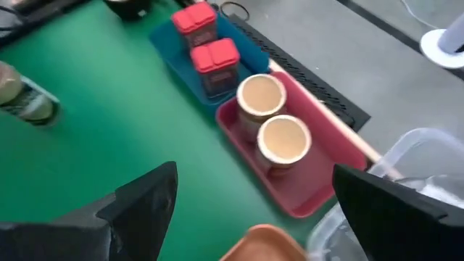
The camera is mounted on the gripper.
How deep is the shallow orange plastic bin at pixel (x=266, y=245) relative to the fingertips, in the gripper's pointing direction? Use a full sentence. For the fingertips to be even with the shallow orange plastic bin at pixel (x=266, y=245), the arm must advance 15.4 centimeters.
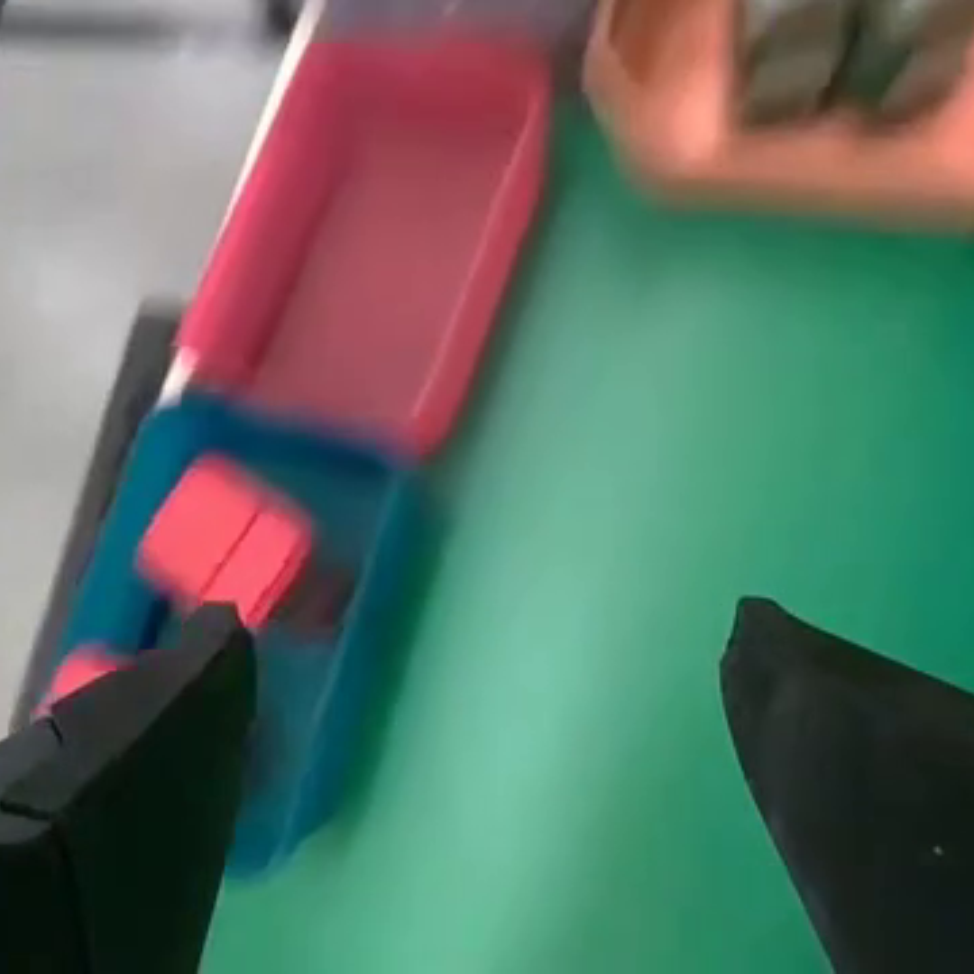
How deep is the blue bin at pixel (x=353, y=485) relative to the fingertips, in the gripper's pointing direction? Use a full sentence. For the fingertips to be even with the blue bin at pixel (x=353, y=485), the arm must advance 31.7 centimeters.
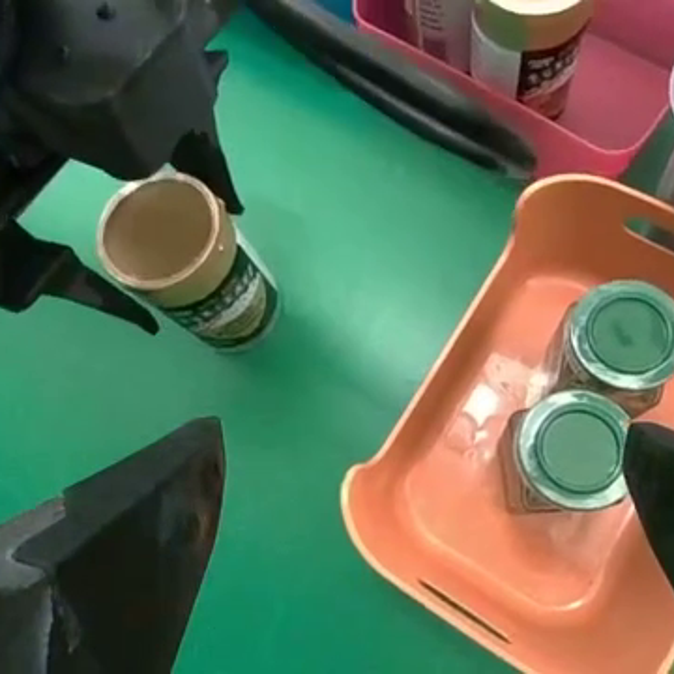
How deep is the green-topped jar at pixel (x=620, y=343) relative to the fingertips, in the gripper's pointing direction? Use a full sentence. For the fingertips to be even with the green-topped jar at pixel (x=620, y=343), the arm must advance 12.2 centimeters.
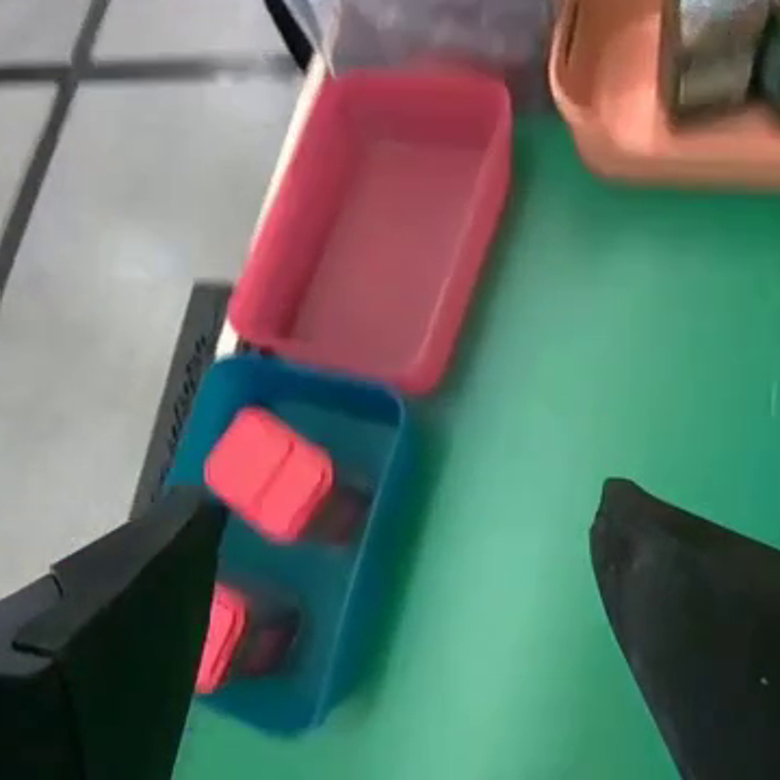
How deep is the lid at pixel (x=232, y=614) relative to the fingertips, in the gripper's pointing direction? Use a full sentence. For the fingertips to be even with the lid at pixel (x=232, y=614), the arm must advance 19.6 centimeters.
